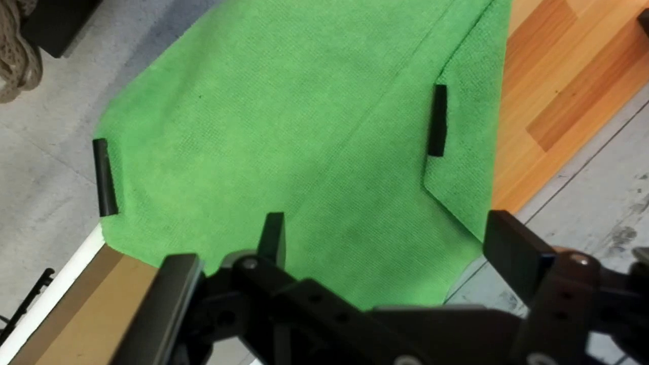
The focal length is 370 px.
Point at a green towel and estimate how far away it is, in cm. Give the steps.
Pixel: (271, 119)
Opposite edges: (109, 154), (494, 154)
Apparent size = 494 - 109 = 385 px
Real size ≈ 25.5 cm
Depth = focal length × real size / apparent size = 370 × 25.5 / 385 = 24.5 cm
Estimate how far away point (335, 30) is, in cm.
22.8
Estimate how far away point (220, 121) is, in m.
0.238
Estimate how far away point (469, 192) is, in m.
0.262
